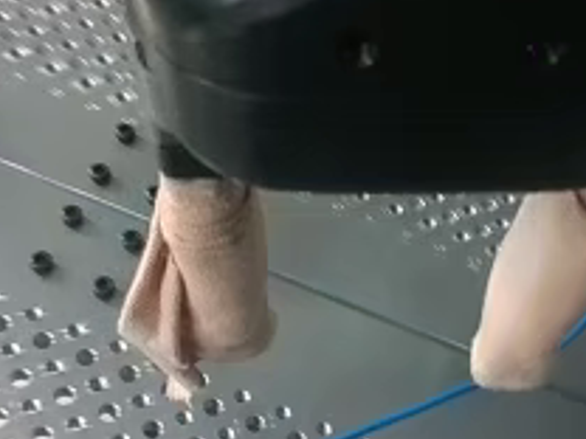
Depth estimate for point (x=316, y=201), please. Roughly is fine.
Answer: approximately 46 cm
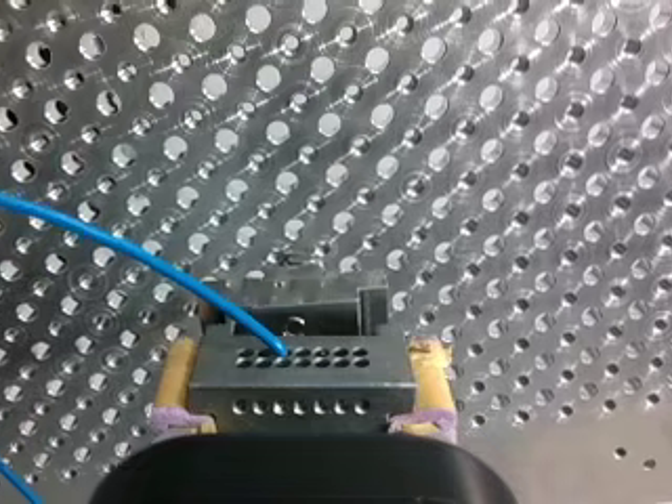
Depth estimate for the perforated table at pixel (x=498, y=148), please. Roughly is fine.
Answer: approximately 25 cm
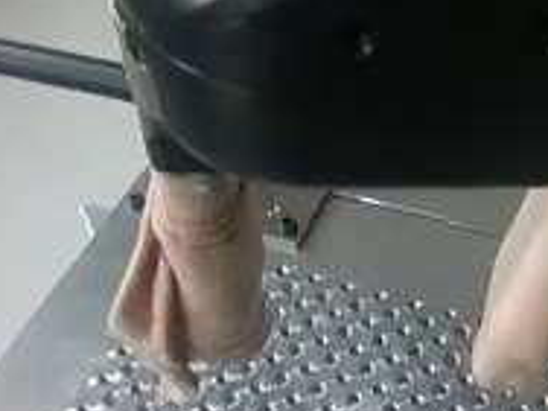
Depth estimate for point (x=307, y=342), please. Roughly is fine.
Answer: approximately 47 cm
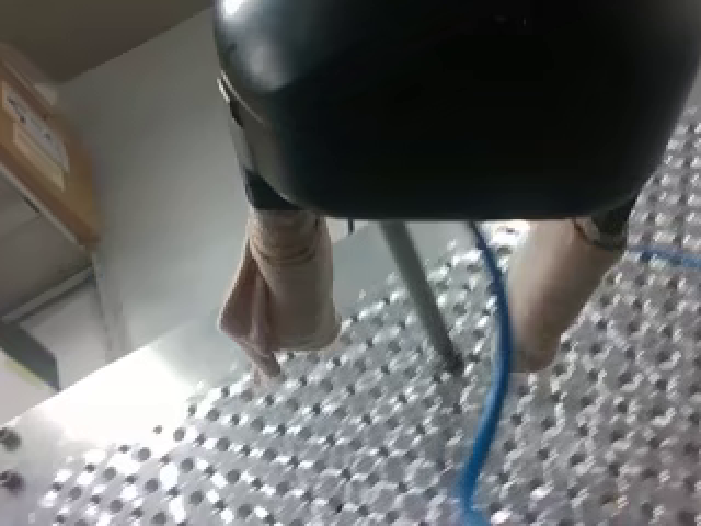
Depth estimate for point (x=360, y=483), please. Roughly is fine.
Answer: approximately 29 cm
